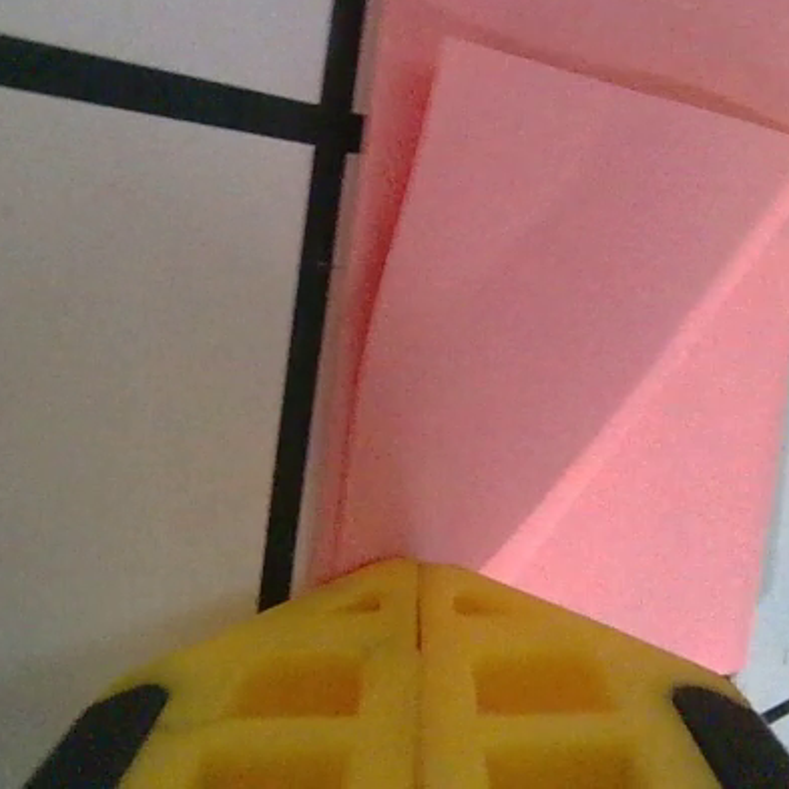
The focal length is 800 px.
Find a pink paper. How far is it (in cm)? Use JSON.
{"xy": [595, 251], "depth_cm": 10.5}
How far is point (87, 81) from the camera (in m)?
0.07
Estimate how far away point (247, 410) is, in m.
0.08
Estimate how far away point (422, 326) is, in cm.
9.0
